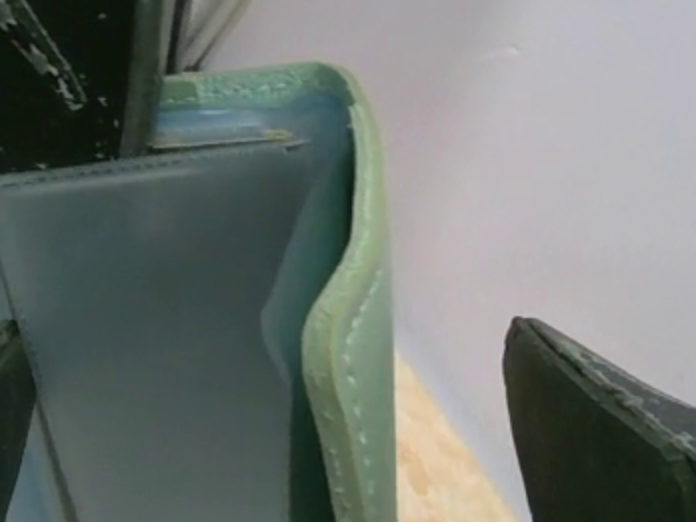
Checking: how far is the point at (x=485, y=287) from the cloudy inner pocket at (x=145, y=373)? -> 656mm.
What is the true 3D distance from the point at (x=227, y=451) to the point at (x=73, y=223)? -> 48mm.
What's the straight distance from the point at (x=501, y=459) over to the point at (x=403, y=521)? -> 145mm.
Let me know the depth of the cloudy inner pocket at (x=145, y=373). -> 144mm.
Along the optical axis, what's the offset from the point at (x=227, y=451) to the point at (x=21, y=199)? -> -22mm.
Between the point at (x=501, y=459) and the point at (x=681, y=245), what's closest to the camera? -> The point at (x=681, y=245).
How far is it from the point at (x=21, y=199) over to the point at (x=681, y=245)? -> 630mm.
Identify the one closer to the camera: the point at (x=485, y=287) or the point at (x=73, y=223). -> The point at (x=73, y=223).
